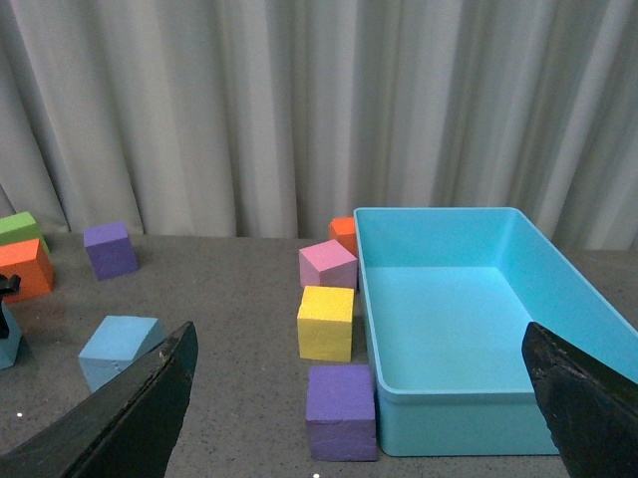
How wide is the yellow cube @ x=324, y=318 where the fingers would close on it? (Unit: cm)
Approximately 6 centimetres
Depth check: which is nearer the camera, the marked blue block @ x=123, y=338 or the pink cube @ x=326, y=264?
The marked blue block
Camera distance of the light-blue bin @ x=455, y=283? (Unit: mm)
Approximately 590 millimetres
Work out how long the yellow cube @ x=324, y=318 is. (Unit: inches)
Approximately 3 inches
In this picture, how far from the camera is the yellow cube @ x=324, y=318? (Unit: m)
Approximately 0.43 metres
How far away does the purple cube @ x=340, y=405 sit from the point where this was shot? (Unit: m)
Approximately 0.34 metres
